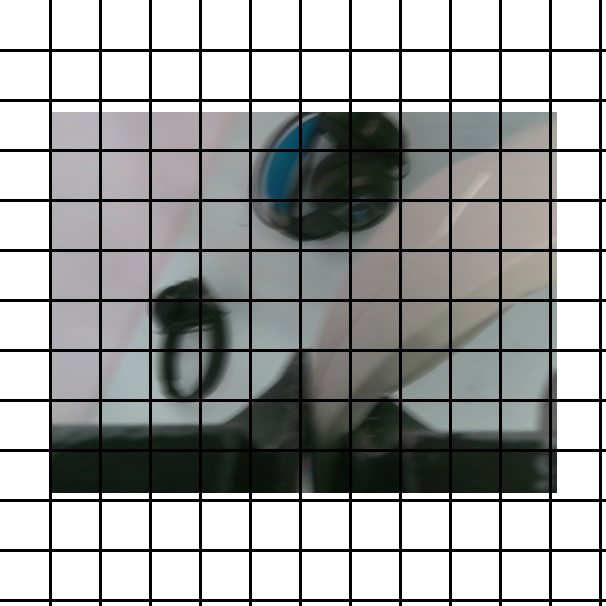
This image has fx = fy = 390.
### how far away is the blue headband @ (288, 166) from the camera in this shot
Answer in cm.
55.1

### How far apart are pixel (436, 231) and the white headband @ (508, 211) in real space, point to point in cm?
1.3

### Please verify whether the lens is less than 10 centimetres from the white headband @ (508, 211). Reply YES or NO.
YES.

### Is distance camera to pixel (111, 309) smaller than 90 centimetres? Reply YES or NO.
YES.

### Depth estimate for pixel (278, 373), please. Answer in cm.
51.5

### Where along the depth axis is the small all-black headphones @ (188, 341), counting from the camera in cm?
62.1

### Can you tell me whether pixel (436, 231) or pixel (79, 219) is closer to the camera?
pixel (436, 231)

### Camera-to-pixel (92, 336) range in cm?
66.3

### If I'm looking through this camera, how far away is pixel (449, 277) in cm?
6.6

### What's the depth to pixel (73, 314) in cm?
62.6

